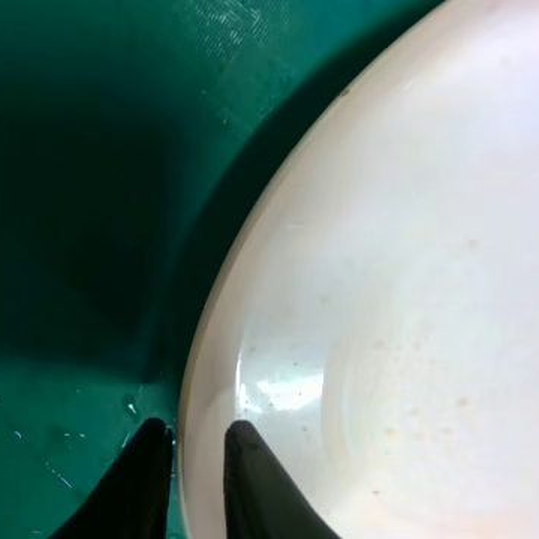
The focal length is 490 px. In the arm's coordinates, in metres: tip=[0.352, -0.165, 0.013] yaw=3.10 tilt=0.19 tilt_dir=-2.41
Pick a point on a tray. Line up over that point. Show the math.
Tray: at (436, 270)
Spot straight below the gripper: (187, 409)
Gap right in the picture ≈ 0.054 m
Gap up in the picture ≈ 0.029 m
Picture right, in the arm's axes = (cos(yaw), sin(yaw)) = (cos(3.10), sin(3.10)) = (-0.999, 0.042)
Picture up, in the arm's axes = (-sin(yaw), cos(yaw)) = (-0.042, -0.999)
Move = gap right × picture right + gap up × picture up = 0.054 × (-0.999, 0.042) + 0.029 × (-0.042, -0.999) = (-0.055, -0.027) m
Goal = tip + move = (0.352, -0.165) + (-0.055, -0.027) = (0.297, -0.192) m
Length of the move = √((-0.055)² + (-0.027)²) = 0.061 m
Already lined up (within 0.02 m)? 0.061 ≥ 0.02, so no
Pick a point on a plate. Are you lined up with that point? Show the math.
Plate: at (466, 300)
Spot straight below the gripper: (187, 409)
Gap right in the picture ≈ 0.063 m
Gap up in the picture ≈ 0.022 m
Picture right, in the arm's axes = (cos(yaw), sin(yaw)) = (cos(3.10), sin(3.10)) = (-0.999, 0.042)
Picture up, in the arm's axes = (-sin(yaw), cos(yaw)) = (-0.042, -0.999)
Move = gap right × picture right + gap up × picture up = 0.063 × (-0.999, 0.042) + 0.022 × (-0.042, -0.999) = (-0.064, -0.019) m
Goal = tip + move = (0.352, -0.165) + (-0.064, -0.019) = (0.288, -0.184) m
Length of the move = √((-0.064)² + (-0.019)²) = 0.067 m
Lined up (within 0.02 m)? 0.067 ≥ 0.02, so no
